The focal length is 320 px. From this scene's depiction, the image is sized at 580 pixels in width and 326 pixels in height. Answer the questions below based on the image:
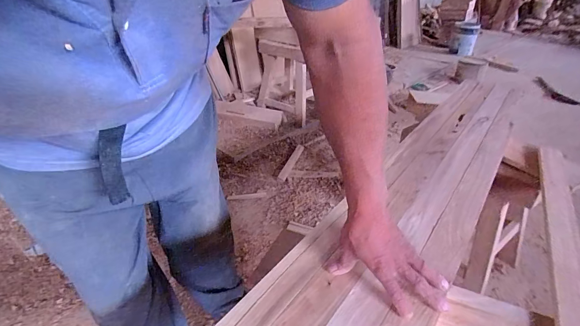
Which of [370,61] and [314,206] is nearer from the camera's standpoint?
[370,61]

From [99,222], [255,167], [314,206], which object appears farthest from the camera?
[255,167]

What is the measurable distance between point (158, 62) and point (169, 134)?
340 mm

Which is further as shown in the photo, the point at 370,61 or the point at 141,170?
the point at 141,170

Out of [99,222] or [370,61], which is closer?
[370,61]

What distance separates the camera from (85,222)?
0.50 metres

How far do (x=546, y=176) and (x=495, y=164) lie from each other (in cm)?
22.4

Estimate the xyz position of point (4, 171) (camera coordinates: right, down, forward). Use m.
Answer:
(-0.394, 0.012, 0.438)

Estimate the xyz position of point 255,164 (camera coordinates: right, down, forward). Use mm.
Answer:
(-202, 6, 1850)

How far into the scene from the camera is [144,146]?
0.53 m

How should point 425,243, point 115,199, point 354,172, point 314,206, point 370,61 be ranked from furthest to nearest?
point 314,206
point 425,243
point 115,199
point 354,172
point 370,61

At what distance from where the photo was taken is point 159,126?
0.52 metres

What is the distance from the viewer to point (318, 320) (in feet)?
1.43

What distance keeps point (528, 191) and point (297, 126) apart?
1458 millimetres

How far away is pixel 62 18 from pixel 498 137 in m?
1.07

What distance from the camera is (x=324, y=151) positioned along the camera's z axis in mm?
2030

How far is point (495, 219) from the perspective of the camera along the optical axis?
1.06 metres

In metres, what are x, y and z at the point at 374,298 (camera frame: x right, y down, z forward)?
(0.122, 0.197, 0.461)

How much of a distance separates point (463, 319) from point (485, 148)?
0.55 meters

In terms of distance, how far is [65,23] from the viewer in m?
0.19

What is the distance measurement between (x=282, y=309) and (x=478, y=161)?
0.66m

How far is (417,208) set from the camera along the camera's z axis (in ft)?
2.13

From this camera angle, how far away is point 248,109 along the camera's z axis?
7.515 ft
